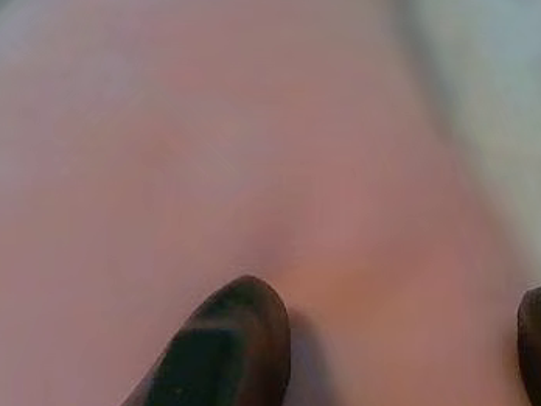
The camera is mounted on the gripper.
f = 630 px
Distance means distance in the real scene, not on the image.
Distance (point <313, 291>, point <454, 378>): 0.032 metres
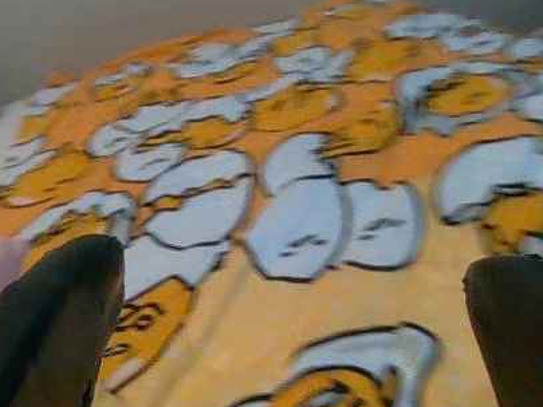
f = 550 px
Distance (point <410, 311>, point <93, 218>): 0.403 metres
